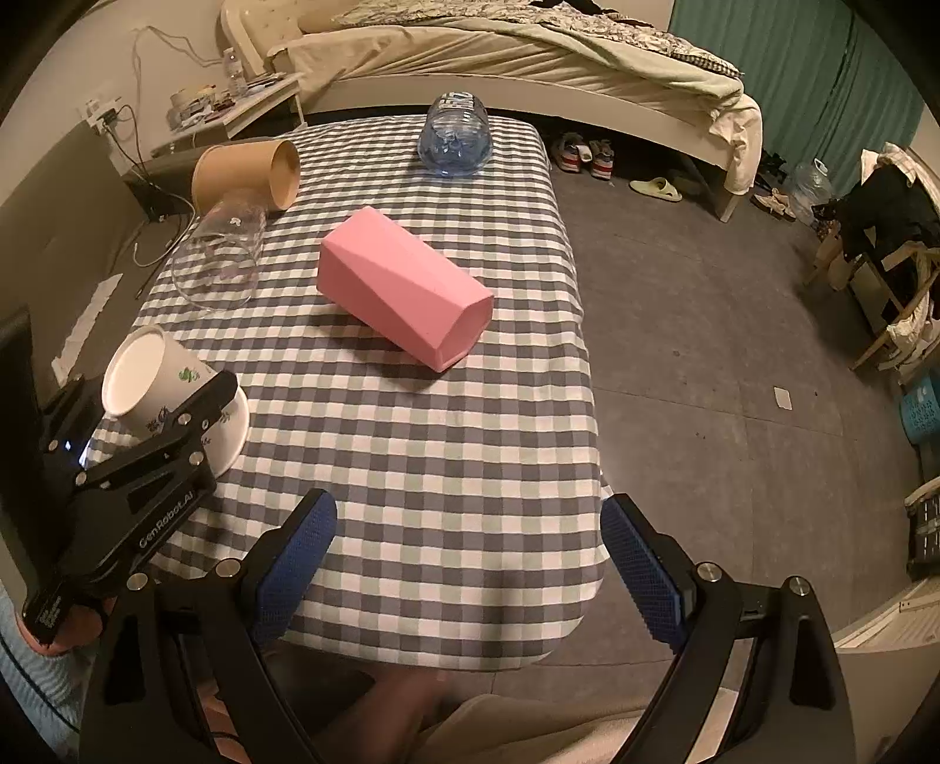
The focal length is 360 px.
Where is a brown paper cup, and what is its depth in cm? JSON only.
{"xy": [250, 174], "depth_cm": 23.1}
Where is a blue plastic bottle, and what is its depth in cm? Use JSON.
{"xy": [456, 131], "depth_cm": 27.3}
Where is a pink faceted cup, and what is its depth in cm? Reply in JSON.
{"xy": [405, 294], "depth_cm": 17.6}
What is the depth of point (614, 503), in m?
0.099
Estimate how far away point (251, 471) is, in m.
0.182
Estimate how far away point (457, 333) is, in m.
0.184
